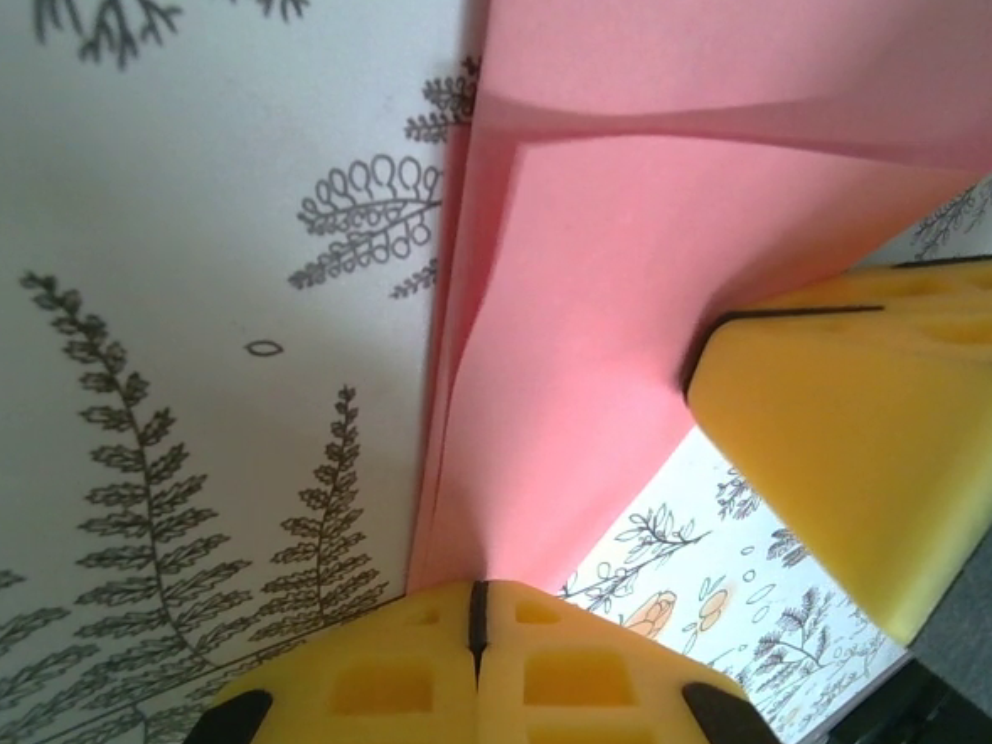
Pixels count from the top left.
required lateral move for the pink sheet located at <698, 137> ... right
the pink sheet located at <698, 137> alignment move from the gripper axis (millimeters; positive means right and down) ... [25, -64]
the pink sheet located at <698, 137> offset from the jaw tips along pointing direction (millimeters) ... 9
